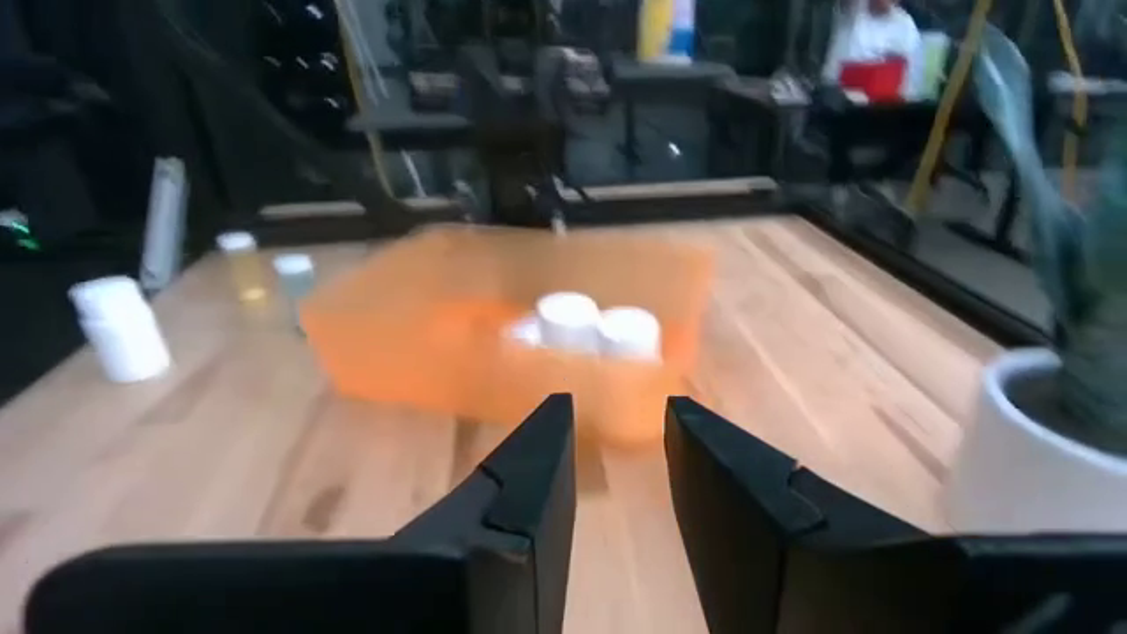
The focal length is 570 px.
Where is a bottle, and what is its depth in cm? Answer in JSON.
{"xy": [236, 243], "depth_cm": 51.2}
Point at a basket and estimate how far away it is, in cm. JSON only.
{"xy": [451, 358], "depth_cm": 33.9}
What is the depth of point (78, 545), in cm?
28.3
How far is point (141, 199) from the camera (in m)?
0.662
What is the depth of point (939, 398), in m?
0.373
